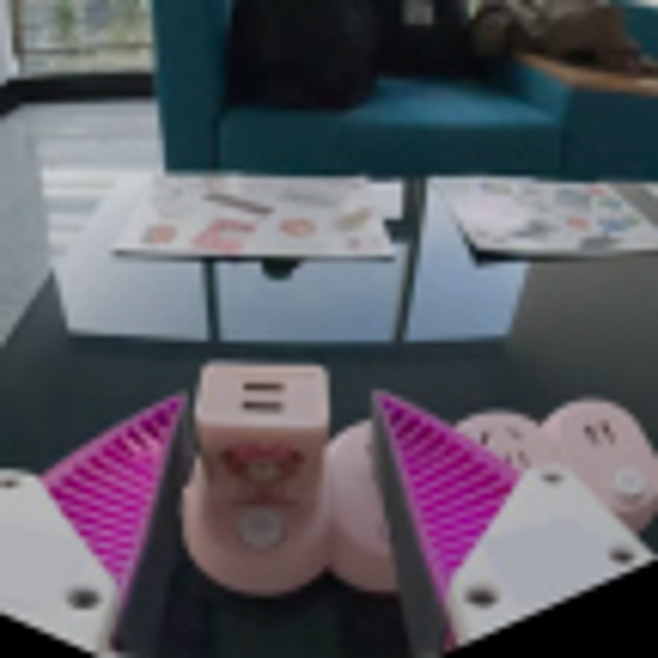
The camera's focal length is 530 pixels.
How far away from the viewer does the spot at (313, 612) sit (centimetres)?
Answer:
Approximately 18 centimetres.
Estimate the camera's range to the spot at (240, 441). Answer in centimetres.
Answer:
The camera is 16 centimetres from the spot at (240, 441).
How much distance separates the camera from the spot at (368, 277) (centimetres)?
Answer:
The camera is 37 centimetres from the spot at (368, 277).
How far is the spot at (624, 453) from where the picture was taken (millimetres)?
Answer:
201 millimetres or so.
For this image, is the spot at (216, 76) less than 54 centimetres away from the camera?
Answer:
no
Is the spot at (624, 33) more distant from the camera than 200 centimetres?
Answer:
no
